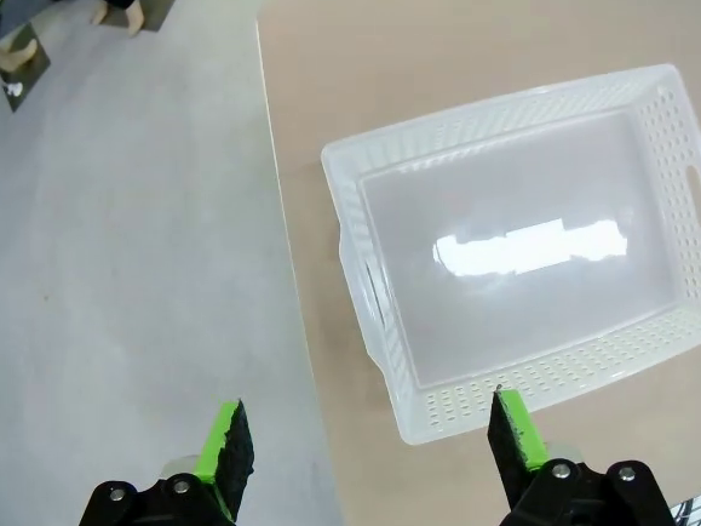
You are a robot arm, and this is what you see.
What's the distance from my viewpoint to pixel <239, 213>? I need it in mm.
1252 mm.

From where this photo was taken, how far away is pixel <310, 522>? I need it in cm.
124.9 cm.

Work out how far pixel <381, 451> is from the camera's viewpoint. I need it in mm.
362 mm.

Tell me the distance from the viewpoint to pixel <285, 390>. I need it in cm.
124.9 cm.

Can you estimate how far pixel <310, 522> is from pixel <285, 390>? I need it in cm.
46.9 cm.

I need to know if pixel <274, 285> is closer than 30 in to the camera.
No.

